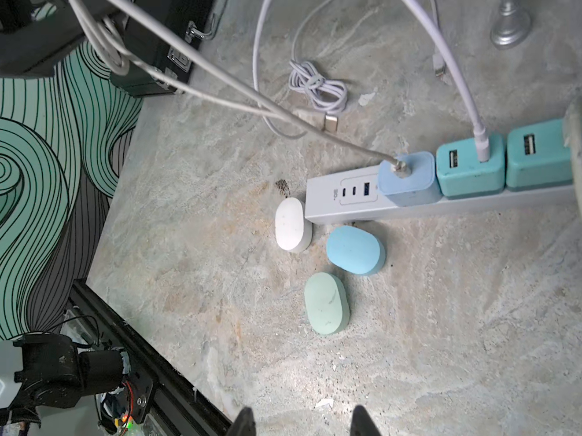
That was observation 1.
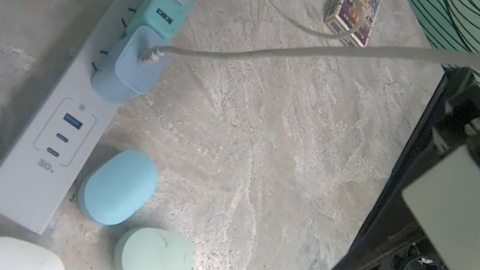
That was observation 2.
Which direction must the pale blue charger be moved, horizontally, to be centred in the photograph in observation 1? Left
